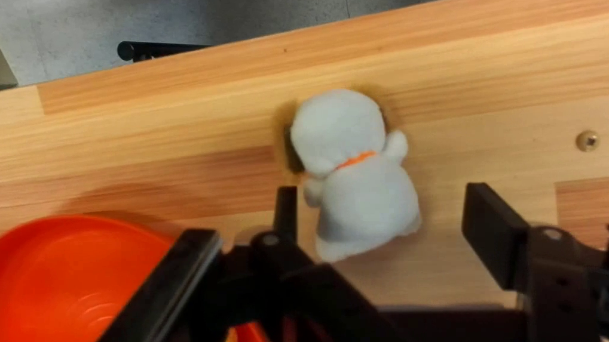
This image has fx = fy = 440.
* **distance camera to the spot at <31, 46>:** 0.871 meters.
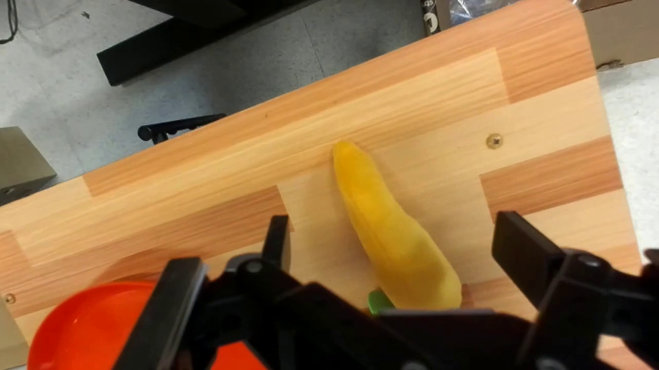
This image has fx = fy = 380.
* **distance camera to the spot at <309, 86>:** 0.207 meters.
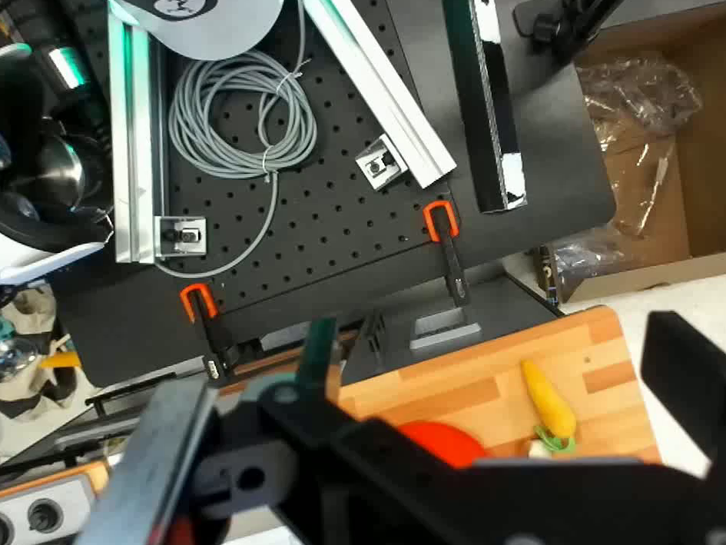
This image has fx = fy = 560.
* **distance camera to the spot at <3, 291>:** 0.655 meters.
